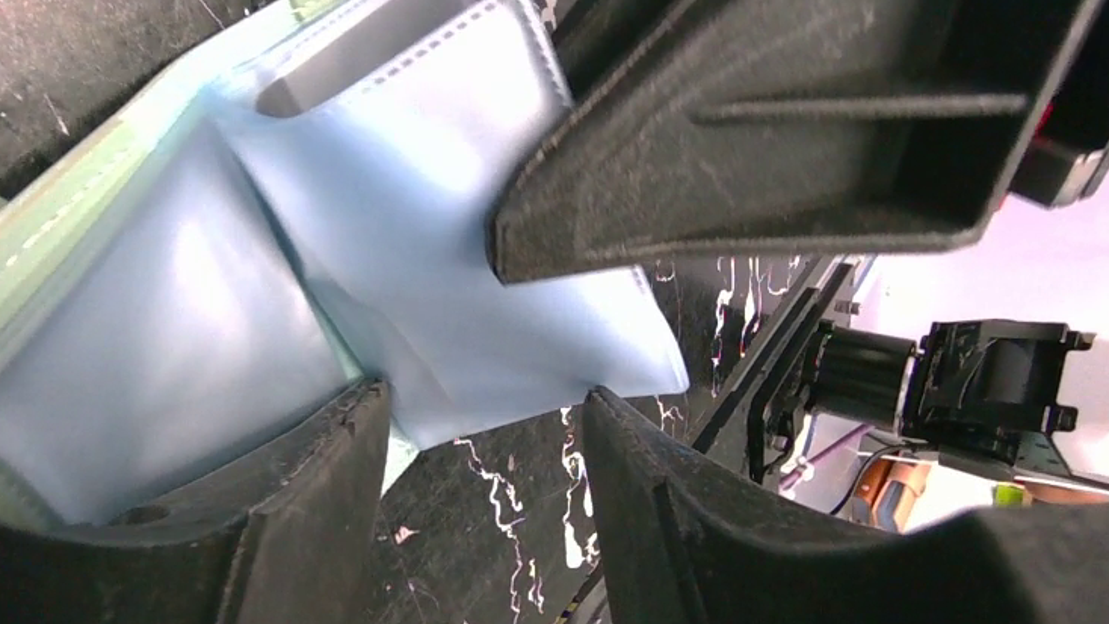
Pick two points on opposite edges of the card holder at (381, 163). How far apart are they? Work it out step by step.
Physical size: about 8.7 cm
Opposite edges: (350, 4), (525, 417)
Size in the image = sqrt((525 - 350)^2 + (417 - 4)^2) = 449 px
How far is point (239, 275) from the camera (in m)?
0.106
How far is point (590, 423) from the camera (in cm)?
14.2
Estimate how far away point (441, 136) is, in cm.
9.3
